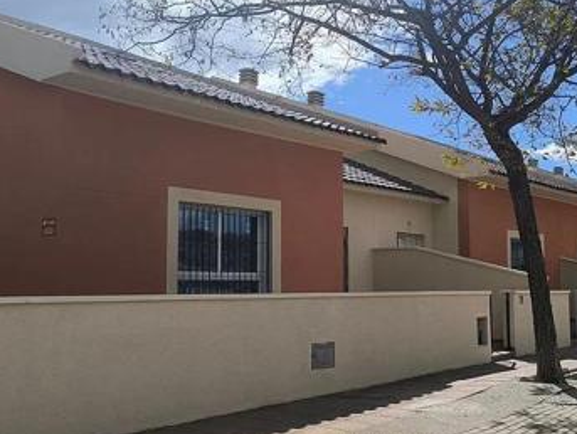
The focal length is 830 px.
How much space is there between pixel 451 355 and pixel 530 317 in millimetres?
3761

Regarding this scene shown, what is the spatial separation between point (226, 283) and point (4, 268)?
310 centimetres

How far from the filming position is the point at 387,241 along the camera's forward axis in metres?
18.7

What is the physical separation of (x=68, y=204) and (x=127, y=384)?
3211mm

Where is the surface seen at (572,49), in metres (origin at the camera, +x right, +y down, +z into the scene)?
(3.73, -2.20, 10.67)

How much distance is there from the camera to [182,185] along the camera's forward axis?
11.6 m

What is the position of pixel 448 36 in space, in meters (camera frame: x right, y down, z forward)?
(2.12, -2.40, 10.90)

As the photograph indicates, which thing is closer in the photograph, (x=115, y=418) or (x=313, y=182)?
(x=115, y=418)

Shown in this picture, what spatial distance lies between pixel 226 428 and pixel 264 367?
139 centimetres

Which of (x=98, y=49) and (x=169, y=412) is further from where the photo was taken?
(x=98, y=49)

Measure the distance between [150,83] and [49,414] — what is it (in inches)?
176

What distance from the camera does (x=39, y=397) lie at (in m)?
7.29

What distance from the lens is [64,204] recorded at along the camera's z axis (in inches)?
411

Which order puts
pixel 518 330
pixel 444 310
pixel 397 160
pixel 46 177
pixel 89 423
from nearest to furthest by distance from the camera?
1. pixel 89 423
2. pixel 46 177
3. pixel 444 310
4. pixel 518 330
5. pixel 397 160

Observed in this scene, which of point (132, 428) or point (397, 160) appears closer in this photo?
point (132, 428)

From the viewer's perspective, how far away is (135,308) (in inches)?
321

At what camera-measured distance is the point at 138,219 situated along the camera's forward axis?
36.2 ft

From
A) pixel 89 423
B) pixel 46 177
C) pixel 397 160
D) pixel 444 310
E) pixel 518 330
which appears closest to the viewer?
pixel 89 423

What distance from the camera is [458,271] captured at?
16989 millimetres

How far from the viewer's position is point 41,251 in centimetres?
1040

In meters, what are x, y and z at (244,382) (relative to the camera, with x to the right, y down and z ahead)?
(-0.48, 1.84, 9.26)

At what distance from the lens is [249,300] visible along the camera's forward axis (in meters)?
9.39

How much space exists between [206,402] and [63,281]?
2.70 m
